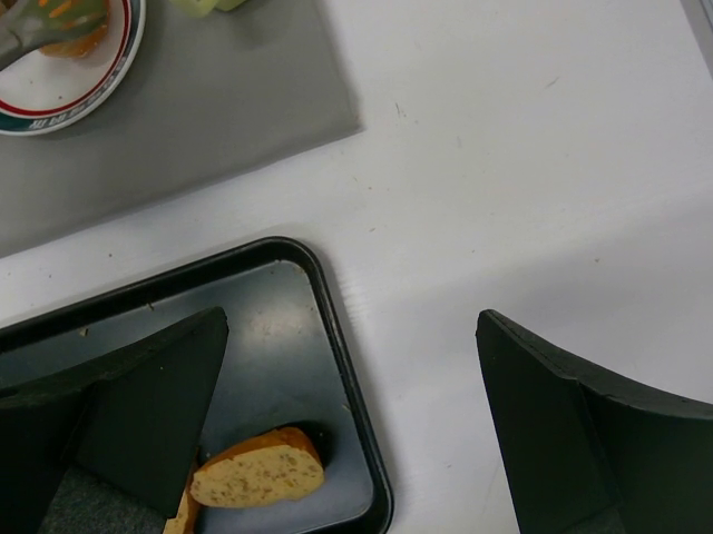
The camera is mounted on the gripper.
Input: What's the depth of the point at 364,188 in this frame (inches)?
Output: Close to 14 inches.
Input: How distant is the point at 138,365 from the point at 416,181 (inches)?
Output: That's roughly 11 inches.
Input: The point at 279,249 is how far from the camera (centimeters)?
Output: It's 34 centimeters away.
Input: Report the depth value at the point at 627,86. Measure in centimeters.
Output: 33 centimeters, roughly.
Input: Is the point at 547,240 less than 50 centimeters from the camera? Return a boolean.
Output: true
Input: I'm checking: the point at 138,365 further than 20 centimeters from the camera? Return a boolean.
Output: false
